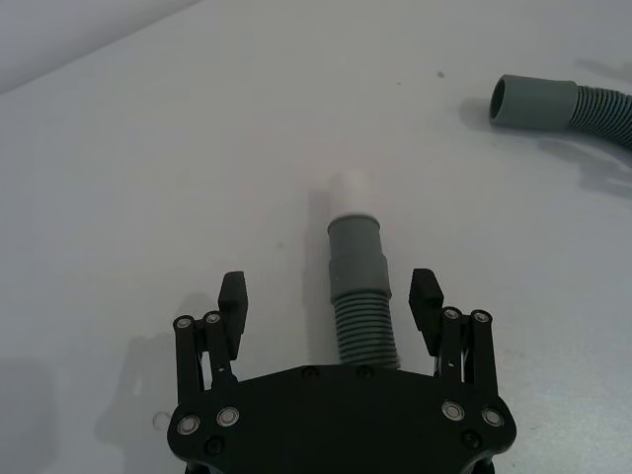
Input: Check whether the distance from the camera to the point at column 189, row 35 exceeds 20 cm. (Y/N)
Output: Y.
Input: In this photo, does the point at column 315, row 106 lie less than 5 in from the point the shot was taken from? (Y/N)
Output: N.
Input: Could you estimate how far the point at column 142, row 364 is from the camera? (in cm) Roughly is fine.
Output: ~18 cm.
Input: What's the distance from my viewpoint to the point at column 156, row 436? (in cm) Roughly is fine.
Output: ~17 cm.
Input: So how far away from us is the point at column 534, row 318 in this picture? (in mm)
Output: ~182 mm.
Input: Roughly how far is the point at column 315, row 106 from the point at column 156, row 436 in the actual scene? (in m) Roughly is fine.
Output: ~0.20 m.
